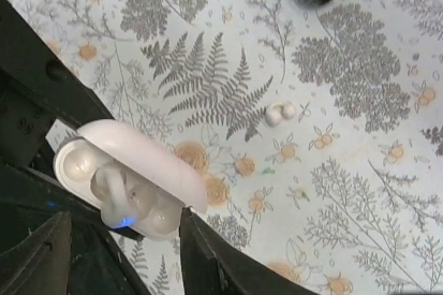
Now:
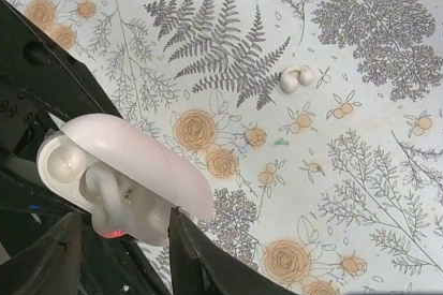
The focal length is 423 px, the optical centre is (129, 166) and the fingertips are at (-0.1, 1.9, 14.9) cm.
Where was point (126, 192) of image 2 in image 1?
[130, 194]
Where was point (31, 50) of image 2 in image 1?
[51, 68]
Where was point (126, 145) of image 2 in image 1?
[135, 145]
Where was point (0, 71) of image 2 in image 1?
[26, 84]
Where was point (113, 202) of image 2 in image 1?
[120, 198]
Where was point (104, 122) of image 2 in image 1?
[114, 127]
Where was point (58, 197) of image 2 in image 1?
[72, 196]
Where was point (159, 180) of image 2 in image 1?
[166, 178]
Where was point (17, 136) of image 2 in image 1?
[32, 152]
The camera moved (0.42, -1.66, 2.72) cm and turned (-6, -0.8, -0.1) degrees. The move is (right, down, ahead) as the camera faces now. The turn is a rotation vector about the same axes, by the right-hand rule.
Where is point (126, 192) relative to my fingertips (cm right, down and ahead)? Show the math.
Same point in image 1: (130, 194)
Lens distortion: small
Corrected for the turn = (130, 194) rotated by (6, 0.8, 0.1) degrees = (136, 150)
Parallax in y = 150 - 192 = -42 px
Pixels from centre = 150 - 166 = -16 px
Depth = (focal length · move down - pixels from centre · move ahead) / parallax = (423 · (-1.66) - (-16) · 2.72) / (-42) = (-702.18 - (-43.52)) / (-42) = -658.66 / (-42) = 15.7 cm
Right of the camera = (x - centre x) · depth / focal length = (126 - 129) · 15.7 / 423 = -0.1 cm
Down from the camera = (y - centre y) · depth / focal length = (192 - 166) · 15.7 / 423 = 1.0 cm
Offset = (right, down, depth) - fingertips = (-0.1, 1.0, 15.7) - (-0.1, 1.9, 14.9) = (0.0, -0.9, 0.8) cm
Between the fingers? maybe
